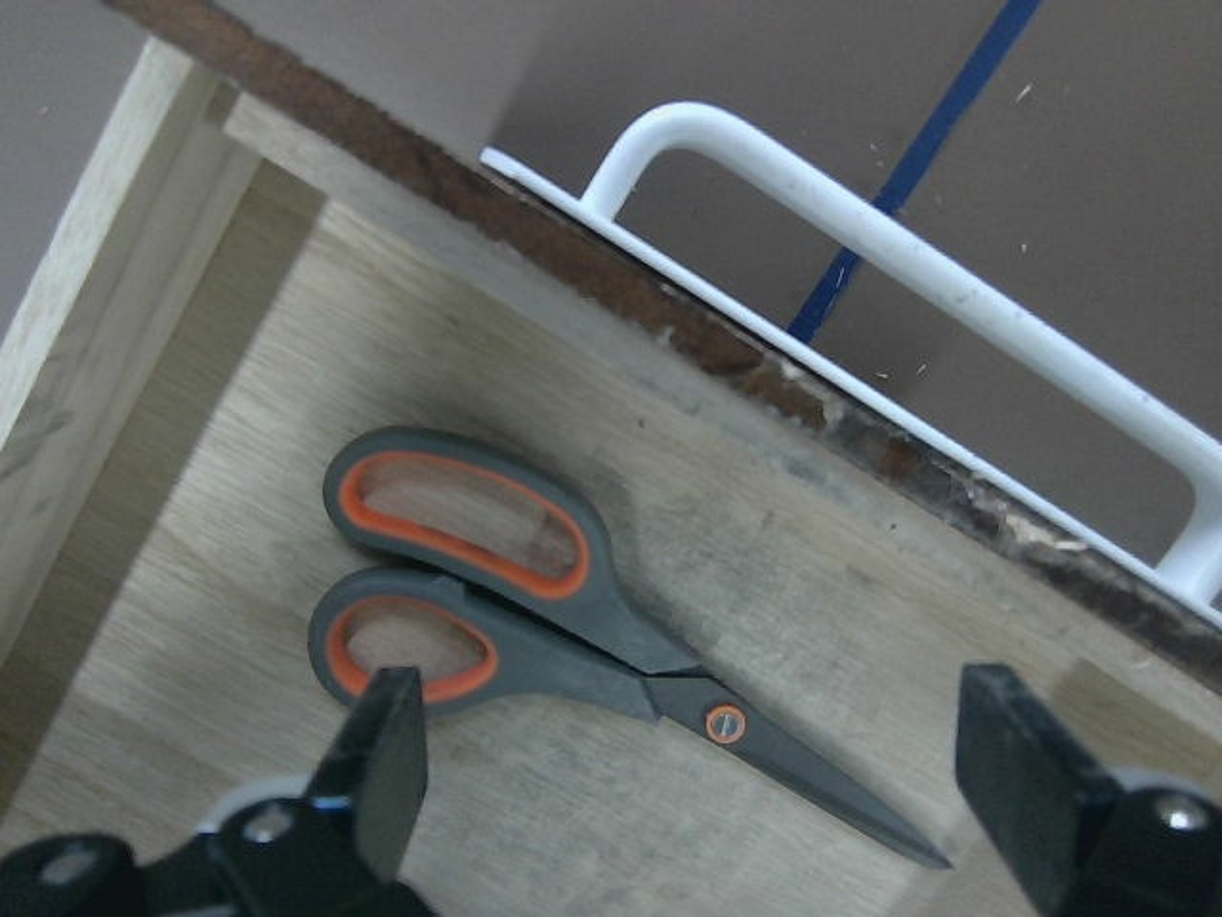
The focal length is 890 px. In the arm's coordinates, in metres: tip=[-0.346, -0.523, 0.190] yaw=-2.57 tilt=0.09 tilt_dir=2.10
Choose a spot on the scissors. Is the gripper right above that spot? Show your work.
Scissors: pixel (506, 553)
Where the gripper would land: (677, 518)
Offset right in the image: about -0.045 m
Offset up in the image: about -0.008 m
Image right, in the arm's axes = (cos(yaw), sin(yaw)) = (cos(-2.57), sin(-2.57)) = (-0.841, -0.541)
Image up, in the arm's axes = (-sin(yaw), cos(yaw)) = (0.541, -0.841)
Move = offset right * image right + offset up * image up = -0.045 * (-0.841, -0.541) + (-0.008) * (0.541, -0.841) = (0.034, 0.031) m
Goal = tip + move = (-0.346, -0.523) + (0.034, 0.031) = (-0.312, -0.492) m
Distance to move = sqrt(0.034^2 + 0.031^2) = 0.046 m
Lined up (within 0.02 m)? 0.046 >= 0.02, so no
